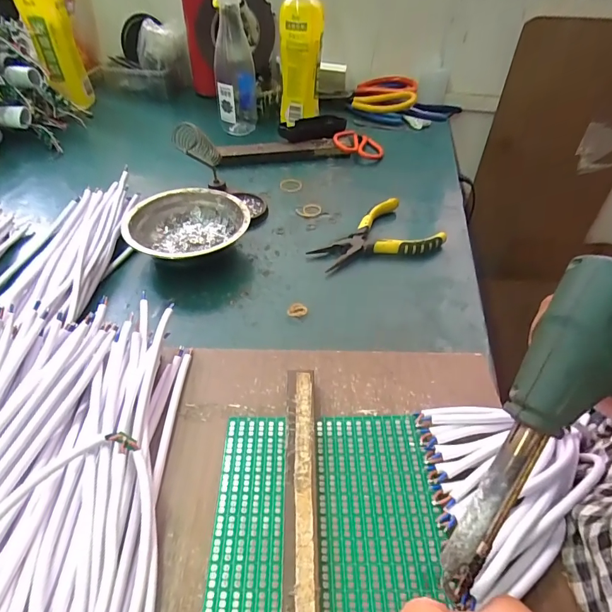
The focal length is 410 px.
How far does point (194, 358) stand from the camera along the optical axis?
34.2cm

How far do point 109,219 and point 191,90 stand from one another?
0.452m

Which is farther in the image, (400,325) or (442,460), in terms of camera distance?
(400,325)

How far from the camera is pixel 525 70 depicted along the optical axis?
0.640m

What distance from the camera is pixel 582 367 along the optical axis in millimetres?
190

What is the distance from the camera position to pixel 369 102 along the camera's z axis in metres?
0.682

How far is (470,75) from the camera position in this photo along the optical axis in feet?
2.186

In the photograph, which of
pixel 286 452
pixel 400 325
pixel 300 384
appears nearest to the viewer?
pixel 286 452

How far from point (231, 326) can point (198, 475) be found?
14.8 centimetres

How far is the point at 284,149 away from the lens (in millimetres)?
603

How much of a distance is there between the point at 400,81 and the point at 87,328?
2.094 feet

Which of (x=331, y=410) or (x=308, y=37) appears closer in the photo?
(x=331, y=410)

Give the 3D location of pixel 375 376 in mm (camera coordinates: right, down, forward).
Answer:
(56, 58, 337)

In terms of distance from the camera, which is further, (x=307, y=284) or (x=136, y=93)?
(x=136, y=93)

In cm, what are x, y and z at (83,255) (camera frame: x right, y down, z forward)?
(-21.8, -4.9, 40.1)

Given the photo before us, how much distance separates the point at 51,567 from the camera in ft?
0.678

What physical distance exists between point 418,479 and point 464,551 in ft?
0.217

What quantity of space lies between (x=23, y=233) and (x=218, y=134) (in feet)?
1.095

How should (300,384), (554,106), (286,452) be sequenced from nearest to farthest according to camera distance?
(286,452) < (300,384) < (554,106)

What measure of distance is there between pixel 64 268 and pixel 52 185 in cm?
25.0

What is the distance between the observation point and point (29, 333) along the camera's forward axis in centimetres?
29.3

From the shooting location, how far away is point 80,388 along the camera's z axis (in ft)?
0.928

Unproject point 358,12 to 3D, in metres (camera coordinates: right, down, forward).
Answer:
(0.086, -0.489, 0.695)
